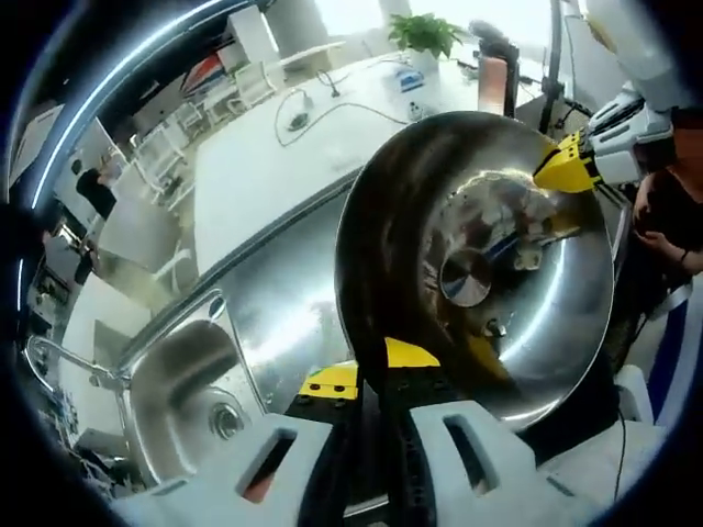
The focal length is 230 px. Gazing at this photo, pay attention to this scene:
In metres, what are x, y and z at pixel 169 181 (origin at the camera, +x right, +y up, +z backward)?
(-2.664, 0.984, -2.353)

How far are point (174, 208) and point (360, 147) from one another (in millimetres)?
1199

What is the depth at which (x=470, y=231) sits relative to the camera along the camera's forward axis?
0.130 m

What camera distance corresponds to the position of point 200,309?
0.321 metres

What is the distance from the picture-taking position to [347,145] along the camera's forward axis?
1.758 feet

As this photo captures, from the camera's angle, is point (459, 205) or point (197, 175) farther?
point (197, 175)

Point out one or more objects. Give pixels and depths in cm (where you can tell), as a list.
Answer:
- steel drainboard (291, 291): 29.6 cm
- sink basin (192, 379)
- steel bowl (472, 275)

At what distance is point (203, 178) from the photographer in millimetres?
695

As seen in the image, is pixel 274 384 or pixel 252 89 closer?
pixel 274 384

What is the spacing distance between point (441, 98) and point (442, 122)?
2.276ft

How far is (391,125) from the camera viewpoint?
0.549 m

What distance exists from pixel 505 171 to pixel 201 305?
0.440 meters

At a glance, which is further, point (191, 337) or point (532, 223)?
point (191, 337)

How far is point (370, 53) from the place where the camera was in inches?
110.76

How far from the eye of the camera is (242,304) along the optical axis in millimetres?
304

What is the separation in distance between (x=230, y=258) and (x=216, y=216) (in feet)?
0.820

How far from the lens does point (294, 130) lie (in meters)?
0.676

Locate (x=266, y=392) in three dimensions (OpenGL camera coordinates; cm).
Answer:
(-11.2, -17.0, -22.7)
